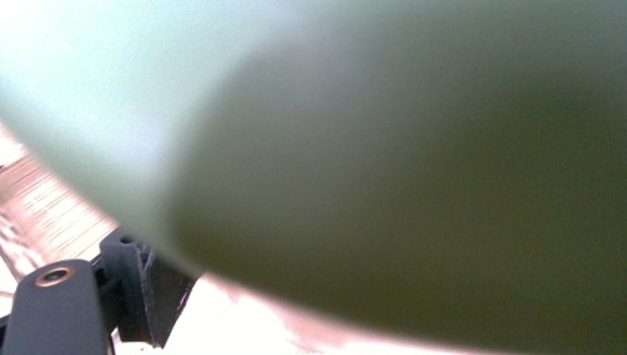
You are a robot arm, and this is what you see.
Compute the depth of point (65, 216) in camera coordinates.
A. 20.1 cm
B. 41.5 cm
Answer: A
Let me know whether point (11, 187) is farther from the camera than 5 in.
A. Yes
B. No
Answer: A
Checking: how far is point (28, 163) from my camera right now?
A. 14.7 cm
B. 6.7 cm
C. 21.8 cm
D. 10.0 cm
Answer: C
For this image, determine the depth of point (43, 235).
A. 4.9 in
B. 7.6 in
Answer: B
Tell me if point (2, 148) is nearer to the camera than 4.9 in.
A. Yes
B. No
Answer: B
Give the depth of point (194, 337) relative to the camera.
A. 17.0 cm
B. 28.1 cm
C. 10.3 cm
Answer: A
